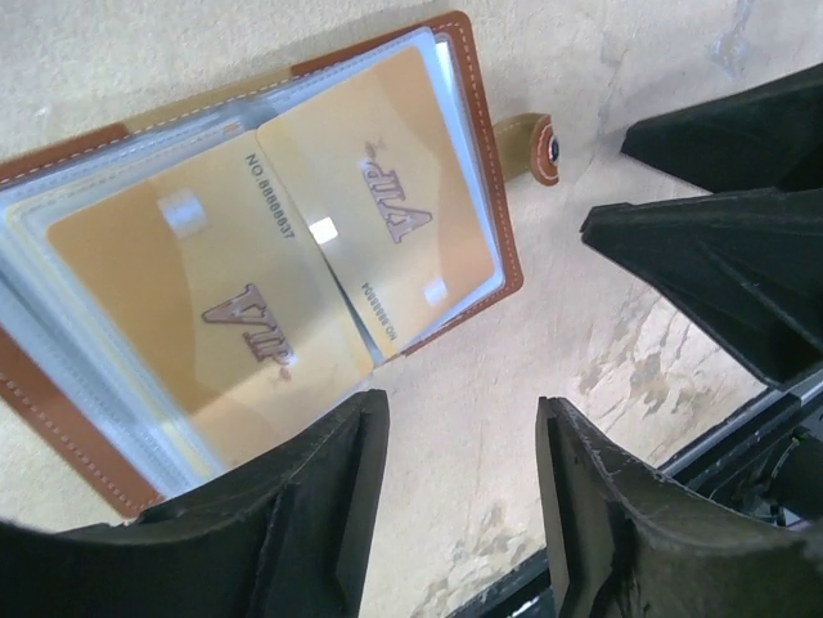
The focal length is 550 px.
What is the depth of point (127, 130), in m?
0.138
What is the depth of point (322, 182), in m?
0.153
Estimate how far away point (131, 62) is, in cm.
13.3
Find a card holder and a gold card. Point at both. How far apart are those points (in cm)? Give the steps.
Card holder: pixel (79, 406), depth ≈ 14.3 cm
Gold card: pixel (359, 148), depth ≈ 15.8 cm
Difference across the image ≈ 10.0 cm
Depth difference = 15.8 - 14.3 = 1.5 cm
Distance = √(difference across the image² + depth difference²) = √(10.0² + 1.5²) = 10.1 cm
